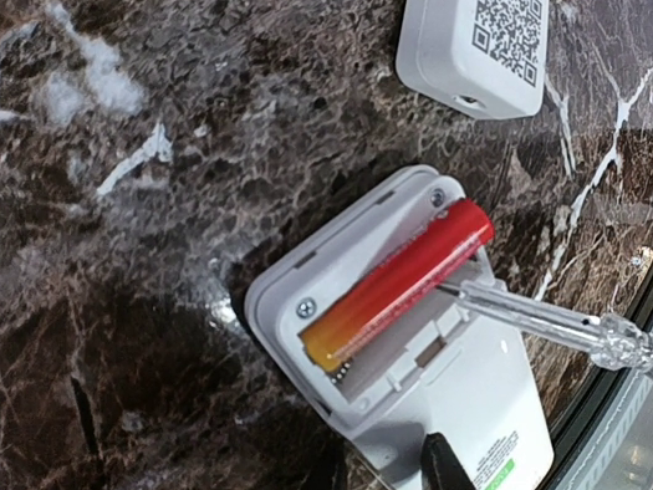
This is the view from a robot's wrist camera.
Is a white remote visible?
yes
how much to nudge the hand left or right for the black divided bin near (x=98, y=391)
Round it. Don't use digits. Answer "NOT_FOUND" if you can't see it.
NOT_FOUND
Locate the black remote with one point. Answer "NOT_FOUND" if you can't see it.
NOT_FOUND
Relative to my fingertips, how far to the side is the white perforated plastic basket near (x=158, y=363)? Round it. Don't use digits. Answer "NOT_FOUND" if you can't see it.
NOT_FOUND
